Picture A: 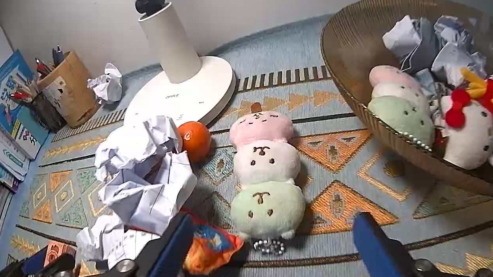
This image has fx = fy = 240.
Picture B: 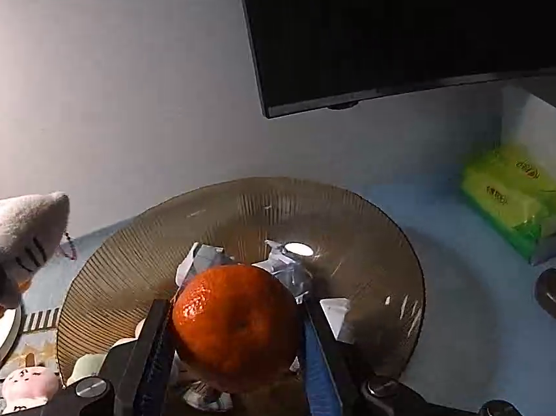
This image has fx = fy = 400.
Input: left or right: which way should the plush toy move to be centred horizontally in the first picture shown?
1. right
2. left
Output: 2.
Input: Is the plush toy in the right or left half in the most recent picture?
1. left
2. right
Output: 1.
